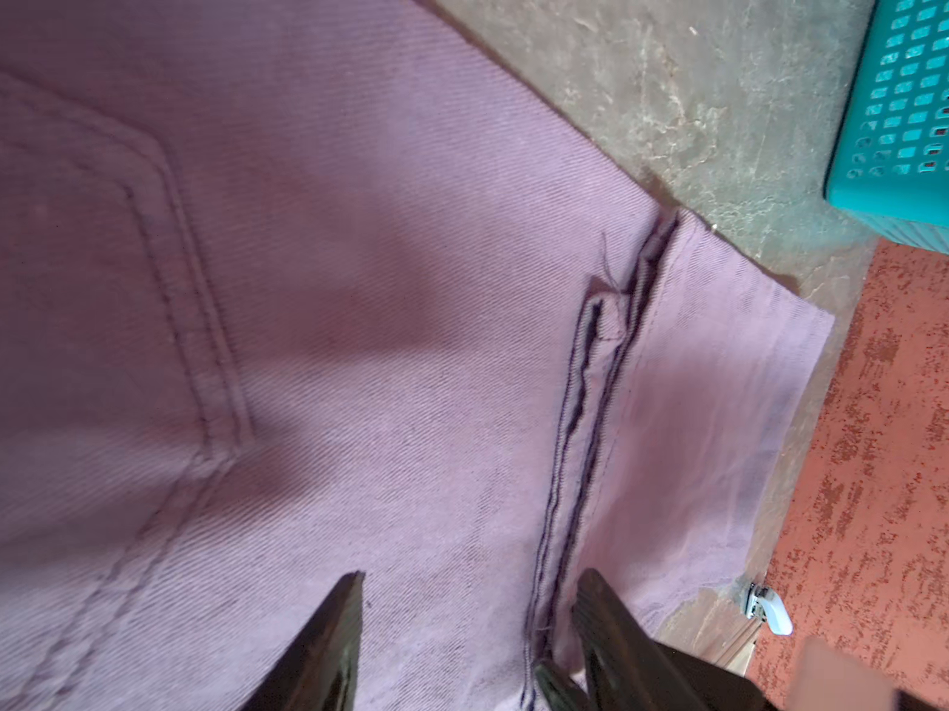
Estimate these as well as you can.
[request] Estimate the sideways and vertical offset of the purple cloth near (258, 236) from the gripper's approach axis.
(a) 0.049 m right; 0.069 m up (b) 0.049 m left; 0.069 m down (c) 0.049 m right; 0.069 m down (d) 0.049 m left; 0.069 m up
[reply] d
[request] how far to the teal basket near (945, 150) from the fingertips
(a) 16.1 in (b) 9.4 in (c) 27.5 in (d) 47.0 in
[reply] a
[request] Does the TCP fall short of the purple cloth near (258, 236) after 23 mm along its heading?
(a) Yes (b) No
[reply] a
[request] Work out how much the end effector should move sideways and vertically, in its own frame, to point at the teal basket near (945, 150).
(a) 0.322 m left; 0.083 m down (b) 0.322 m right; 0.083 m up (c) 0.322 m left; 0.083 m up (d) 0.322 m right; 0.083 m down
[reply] b
